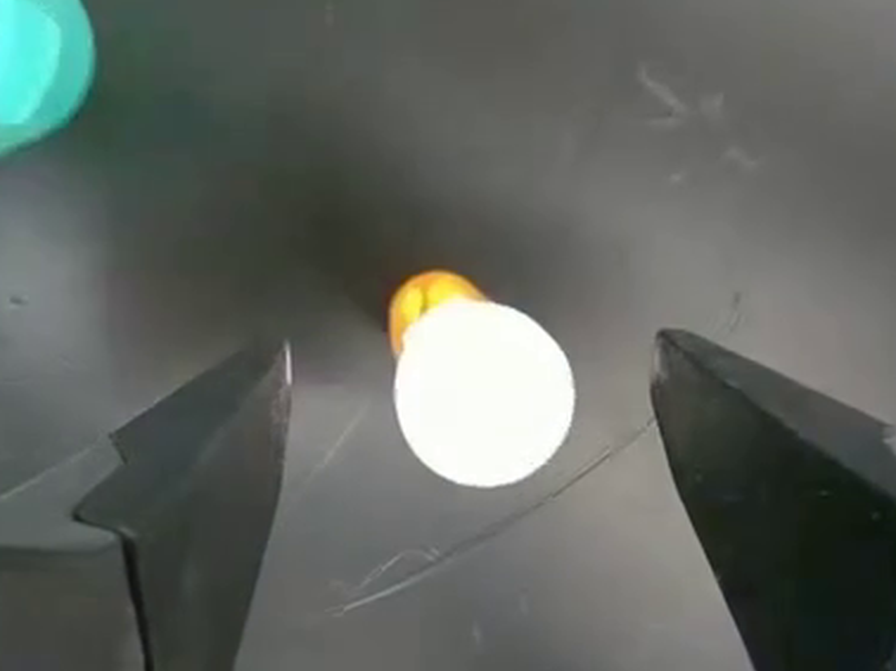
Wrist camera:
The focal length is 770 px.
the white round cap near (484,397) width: 2.9 cm.
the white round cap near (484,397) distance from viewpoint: 12.5 cm.
